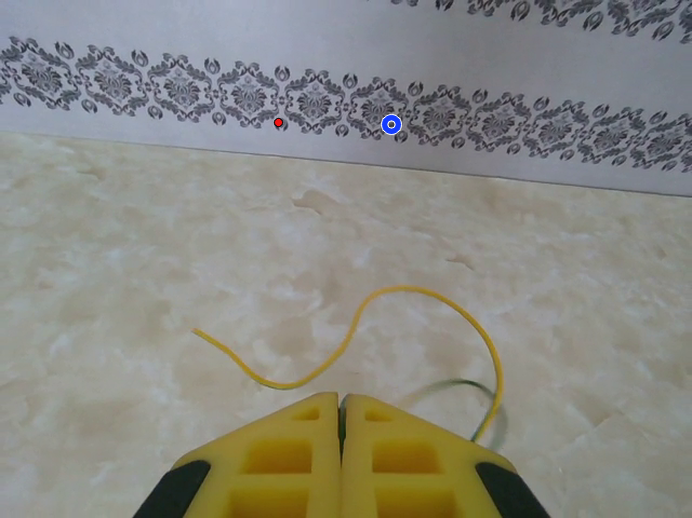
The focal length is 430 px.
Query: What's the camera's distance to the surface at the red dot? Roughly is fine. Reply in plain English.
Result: Measured from the camera, the surface at the red dot is 0.41 metres away.
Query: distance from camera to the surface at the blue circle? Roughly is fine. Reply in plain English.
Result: The camera is separated from the surface at the blue circle by 0.41 metres.
